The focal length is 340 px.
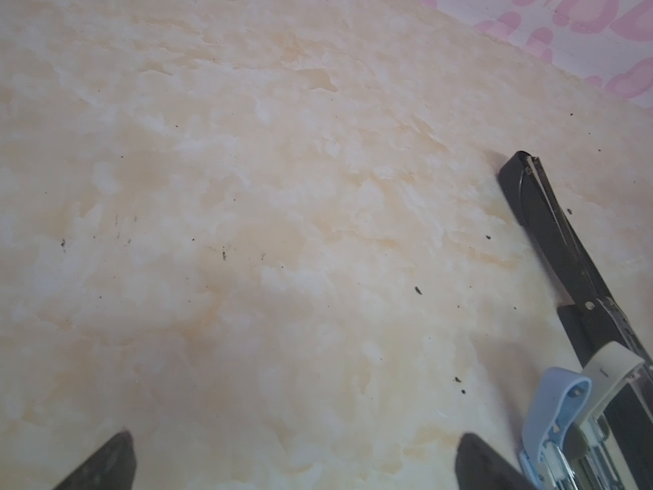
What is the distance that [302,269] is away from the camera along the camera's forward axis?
237mm

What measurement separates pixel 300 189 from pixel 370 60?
193mm

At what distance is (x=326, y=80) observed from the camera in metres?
0.338

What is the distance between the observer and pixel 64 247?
0.186 meters

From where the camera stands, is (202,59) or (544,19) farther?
(544,19)

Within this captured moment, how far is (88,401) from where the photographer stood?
6.24 inches

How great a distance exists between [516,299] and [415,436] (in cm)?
14.9

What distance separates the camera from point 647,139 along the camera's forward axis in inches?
20.25

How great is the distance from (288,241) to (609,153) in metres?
0.447

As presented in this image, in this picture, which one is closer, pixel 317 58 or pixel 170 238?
pixel 170 238

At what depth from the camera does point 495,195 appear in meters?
0.348

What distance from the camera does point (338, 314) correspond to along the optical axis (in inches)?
9.13

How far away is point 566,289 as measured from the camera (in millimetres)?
304

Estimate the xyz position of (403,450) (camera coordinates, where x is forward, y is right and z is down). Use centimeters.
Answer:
(20.7, 4.6, 11.8)

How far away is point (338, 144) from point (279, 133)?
0.053 meters

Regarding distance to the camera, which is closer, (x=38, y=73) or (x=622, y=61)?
(x=38, y=73)

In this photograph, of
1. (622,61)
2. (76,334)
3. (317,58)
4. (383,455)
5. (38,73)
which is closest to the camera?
(76,334)

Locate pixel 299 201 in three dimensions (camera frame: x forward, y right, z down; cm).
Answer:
(26.2, -2.3, -3.1)

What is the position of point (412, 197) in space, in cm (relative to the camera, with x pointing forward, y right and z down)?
(30.7, 7.4, -3.8)

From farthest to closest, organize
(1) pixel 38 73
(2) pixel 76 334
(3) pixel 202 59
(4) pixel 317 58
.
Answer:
1. (4) pixel 317 58
2. (3) pixel 202 59
3. (1) pixel 38 73
4. (2) pixel 76 334

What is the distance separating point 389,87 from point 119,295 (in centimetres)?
31.7

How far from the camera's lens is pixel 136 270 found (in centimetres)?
19.6

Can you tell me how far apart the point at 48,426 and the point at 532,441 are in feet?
0.908
